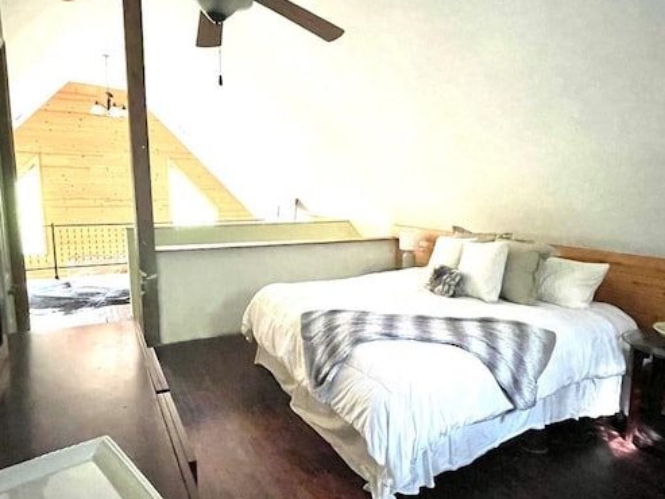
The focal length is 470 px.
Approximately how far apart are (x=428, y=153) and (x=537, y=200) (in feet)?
3.20

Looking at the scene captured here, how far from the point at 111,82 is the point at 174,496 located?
8124mm

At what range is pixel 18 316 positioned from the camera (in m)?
2.68

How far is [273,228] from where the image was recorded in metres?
5.85

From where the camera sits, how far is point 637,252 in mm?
2929

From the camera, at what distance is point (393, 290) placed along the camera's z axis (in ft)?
11.1

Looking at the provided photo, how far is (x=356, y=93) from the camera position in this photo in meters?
3.89

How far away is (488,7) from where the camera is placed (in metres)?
2.39

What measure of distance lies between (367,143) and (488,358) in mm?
2767

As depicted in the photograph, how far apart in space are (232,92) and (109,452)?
5337mm

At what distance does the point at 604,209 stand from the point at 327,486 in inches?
93.1

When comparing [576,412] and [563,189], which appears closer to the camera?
[576,412]

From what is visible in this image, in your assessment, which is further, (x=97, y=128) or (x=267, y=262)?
(x=97, y=128)

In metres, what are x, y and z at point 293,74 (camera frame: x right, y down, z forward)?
(-0.35, -1.62, 4.40)

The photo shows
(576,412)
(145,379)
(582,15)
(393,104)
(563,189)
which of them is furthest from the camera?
(393,104)

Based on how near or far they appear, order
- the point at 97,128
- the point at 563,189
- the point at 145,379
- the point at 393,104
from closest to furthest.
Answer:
the point at 145,379
the point at 563,189
the point at 393,104
the point at 97,128

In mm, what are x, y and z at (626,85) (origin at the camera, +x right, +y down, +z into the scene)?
(1431, -798, 2204)

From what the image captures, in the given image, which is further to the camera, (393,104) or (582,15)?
(393,104)

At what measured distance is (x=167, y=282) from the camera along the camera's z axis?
4.13 meters

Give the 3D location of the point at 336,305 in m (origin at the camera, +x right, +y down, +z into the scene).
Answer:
(0.03, 0.34, 2.91)

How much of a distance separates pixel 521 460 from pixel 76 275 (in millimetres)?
7708

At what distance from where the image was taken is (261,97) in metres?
5.25

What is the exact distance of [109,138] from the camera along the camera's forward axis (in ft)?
26.7
